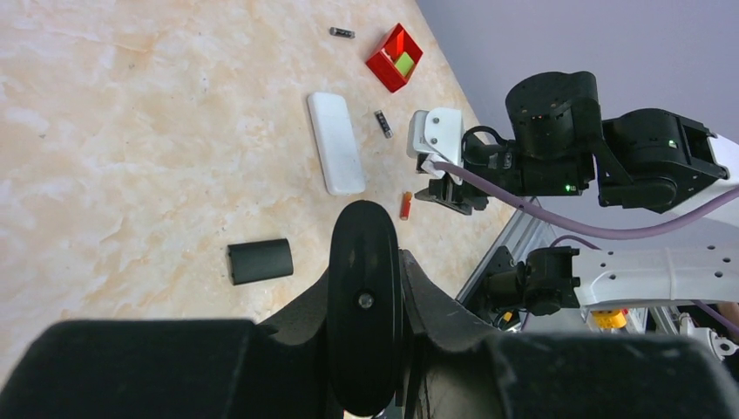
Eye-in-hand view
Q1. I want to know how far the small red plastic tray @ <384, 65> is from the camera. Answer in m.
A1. Approximately 0.565m.

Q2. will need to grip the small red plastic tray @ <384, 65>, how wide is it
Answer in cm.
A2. Approximately 6.9cm.

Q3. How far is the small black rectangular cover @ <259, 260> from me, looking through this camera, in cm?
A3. Approximately 37.6cm.

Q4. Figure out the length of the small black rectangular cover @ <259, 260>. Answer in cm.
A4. Approximately 6.3cm.

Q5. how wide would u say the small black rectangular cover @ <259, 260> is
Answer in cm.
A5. Approximately 3.9cm.

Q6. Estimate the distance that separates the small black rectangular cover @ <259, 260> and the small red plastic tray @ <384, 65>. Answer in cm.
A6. Approximately 35.1cm.

